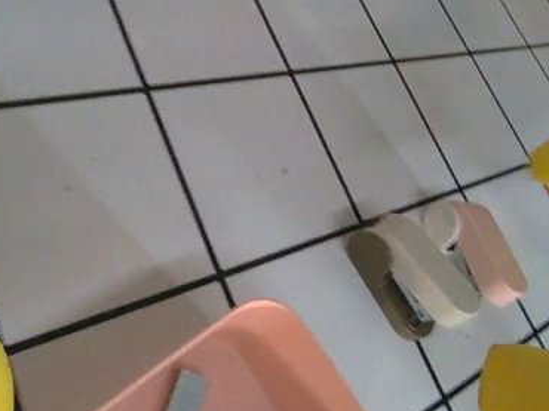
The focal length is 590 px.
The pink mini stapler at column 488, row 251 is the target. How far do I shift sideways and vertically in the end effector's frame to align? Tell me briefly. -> Move 5.5 inches right and 4.8 inches down.
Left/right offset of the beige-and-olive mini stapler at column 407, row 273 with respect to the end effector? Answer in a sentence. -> In the left-right direction, the beige-and-olive mini stapler at column 407, row 273 is displaced from the claw by 3.3 inches right.
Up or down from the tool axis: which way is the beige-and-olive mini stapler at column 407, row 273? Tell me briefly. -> Move down.
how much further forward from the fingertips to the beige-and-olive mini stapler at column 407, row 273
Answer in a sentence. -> The approach depth from the fingertips to the beige-and-olive mini stapler at column 407, row 273 is about 6.8 inches.
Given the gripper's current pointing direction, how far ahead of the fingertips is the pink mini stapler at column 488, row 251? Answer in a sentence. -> The forward offset of the pink mini stapler at column 488, row 251 from the gripper's fingertips along the gripper's axis is 8.0 inches.
